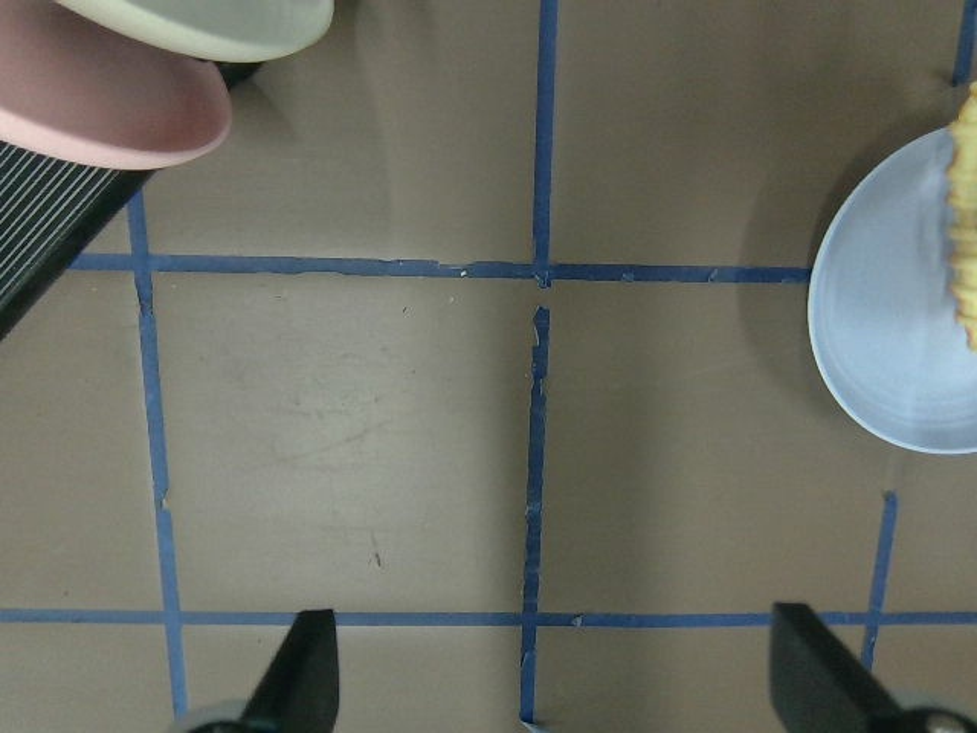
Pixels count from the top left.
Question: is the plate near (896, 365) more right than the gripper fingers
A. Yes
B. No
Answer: A. Yes

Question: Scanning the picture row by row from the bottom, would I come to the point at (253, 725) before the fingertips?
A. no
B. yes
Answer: B. yes

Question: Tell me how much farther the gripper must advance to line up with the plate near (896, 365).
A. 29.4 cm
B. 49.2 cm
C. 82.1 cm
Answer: A. 29.4 cm

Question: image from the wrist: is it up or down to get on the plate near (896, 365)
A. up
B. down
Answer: A. up

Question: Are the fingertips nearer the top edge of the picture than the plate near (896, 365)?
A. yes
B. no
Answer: B. no

